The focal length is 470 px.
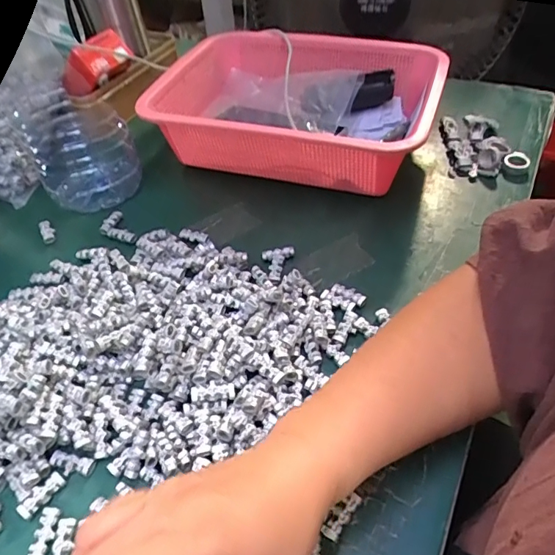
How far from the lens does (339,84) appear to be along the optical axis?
0.506m

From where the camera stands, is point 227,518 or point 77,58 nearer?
point 227,518

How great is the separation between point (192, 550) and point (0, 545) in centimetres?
17.6

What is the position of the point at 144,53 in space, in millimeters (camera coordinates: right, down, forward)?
(-175, -297, 626)

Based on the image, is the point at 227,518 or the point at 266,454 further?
the point at 266,454

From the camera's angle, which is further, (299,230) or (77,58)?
(77,58)

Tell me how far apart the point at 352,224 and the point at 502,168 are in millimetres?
177

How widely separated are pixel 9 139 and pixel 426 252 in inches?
17.63

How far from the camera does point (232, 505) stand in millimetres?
204

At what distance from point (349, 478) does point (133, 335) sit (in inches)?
7.72

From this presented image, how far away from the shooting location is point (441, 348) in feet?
0.916

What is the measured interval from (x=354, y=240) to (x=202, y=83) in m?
0.284

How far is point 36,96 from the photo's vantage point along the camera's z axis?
527mm

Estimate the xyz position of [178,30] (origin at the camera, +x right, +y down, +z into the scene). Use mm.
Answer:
(-365, -913, 1747)

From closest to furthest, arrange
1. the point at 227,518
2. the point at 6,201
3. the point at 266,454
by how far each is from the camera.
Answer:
the point at 227,518
the point at 266,454
the point at 6,201

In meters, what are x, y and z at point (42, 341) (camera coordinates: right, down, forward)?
(-0.178, 0.049, 0.360)

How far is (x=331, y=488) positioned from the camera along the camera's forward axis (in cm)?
23.5

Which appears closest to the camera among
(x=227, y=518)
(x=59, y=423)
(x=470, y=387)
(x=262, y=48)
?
(x=227, y=518)

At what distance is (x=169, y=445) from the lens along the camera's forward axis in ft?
0.993

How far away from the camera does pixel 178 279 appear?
41.5 centimetres

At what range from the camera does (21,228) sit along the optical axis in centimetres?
49.7

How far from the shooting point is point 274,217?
1.583ft

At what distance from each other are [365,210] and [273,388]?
225 millimetres
